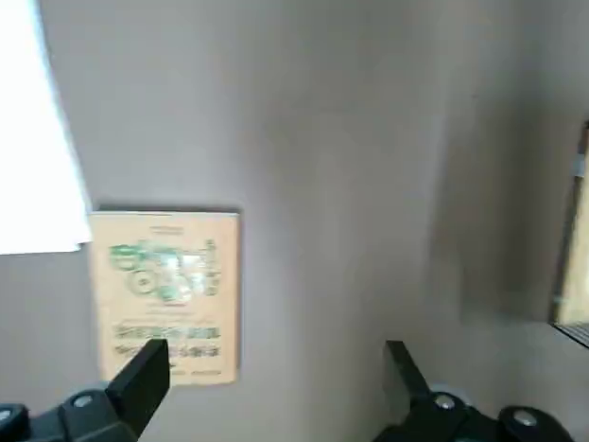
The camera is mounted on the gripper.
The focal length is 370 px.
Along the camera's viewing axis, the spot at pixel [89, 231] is 43.5 centimeters out.
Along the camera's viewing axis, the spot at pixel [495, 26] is 43.2 centimeters out.
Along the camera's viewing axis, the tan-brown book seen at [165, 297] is 45.7 centimeters out.
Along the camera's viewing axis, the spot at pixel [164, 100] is 41.3 centimeters out.
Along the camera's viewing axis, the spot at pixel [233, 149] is 43.5 centimeters out.
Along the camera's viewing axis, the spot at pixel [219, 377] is 49.3 centimeters out.
